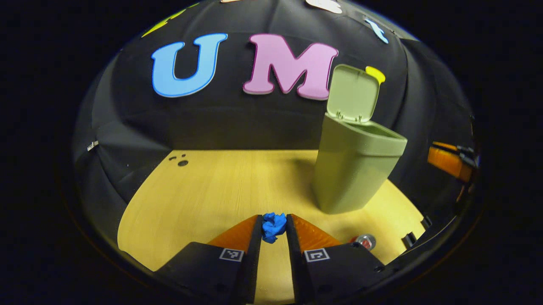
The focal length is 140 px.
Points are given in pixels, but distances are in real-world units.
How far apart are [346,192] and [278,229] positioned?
0.805 ft

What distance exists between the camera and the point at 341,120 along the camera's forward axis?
0.358 meters

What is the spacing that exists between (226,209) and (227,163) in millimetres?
264

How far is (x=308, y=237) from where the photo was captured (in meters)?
0.085

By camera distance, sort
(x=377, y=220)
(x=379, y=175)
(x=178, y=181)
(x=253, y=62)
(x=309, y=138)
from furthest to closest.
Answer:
(x=309, y=138) > (x=178, y=181) > (x=253, y=62) > (x=377, y=220) > (x=379, y=175)

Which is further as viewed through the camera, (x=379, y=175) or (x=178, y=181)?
(x=178, y=181)

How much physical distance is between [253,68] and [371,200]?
2.270 ft

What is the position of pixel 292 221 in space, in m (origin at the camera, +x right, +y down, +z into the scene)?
(0.021, 0.073, 0.120)

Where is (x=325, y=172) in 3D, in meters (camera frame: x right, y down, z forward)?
(0.152, 0.052, 0.358)

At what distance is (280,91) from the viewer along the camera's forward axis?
449 millimetres

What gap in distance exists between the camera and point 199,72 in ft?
1.136

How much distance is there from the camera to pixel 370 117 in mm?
359

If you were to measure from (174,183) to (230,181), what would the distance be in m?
0.228

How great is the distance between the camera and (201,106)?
0.445 meters

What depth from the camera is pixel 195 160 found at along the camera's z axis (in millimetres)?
563

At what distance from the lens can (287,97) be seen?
46.7cm

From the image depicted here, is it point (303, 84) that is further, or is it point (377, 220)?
point (303, 84)

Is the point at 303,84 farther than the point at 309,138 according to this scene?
No

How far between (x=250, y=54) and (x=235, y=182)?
52.2cm

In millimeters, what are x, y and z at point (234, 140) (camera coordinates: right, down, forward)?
(-165, -79, 589)

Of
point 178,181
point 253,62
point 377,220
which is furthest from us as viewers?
point 178,181

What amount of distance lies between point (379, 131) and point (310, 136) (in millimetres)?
319

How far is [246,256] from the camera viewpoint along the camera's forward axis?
61 millimetres
